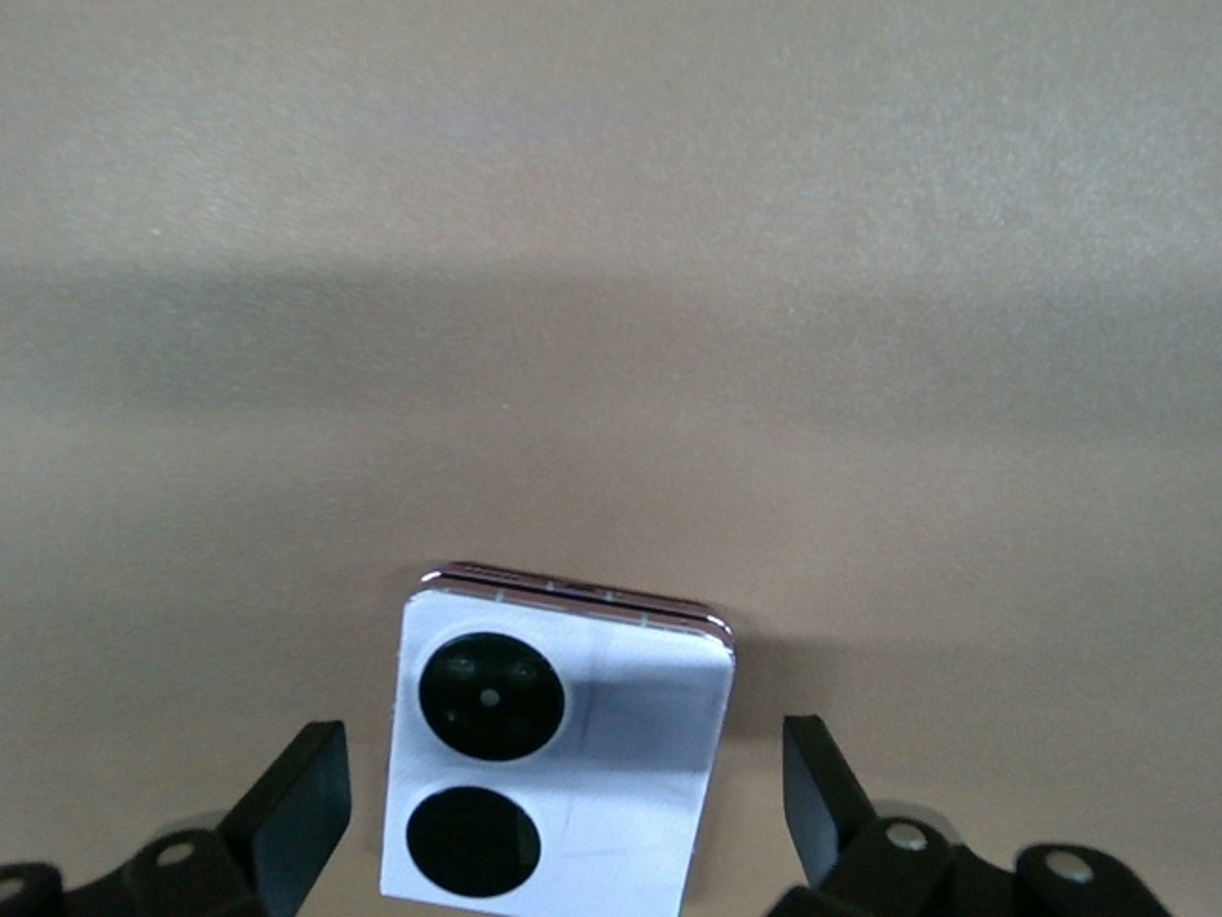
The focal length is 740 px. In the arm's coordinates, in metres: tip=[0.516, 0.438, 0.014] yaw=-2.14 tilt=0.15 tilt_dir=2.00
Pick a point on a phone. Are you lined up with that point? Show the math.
Phone: pixel (562, 705)
Spot straight below the gripper: (567, 730)
Error right in the image ≈ 0.000 m
Error up in the image ≈ 0.011 m
Image right, in the arm's axes = (cos(yaw), sin(yaw)) = (cos(-2.14), sin(-2.14)) = (-0.539, -0.842)
Image up, in the arm's axes = (-sin(yaw), cos(yaw)) = (0.842, -0.539)
Move = error right × image right + error up × image up = 0.000 × (-0.539, -0.842) + 0.011 × (0.842, -0.539) = (0.009, -0.006) m
Target = tip + move = (0.516, 0.438) + (0.009, -0.006) = (0.525, 0.432) m
Length of the move = √(0.009² + (-0.006)²) = 0.011 m
Lined up (within 0.02 m)? 0.011 < 0.02, so yes
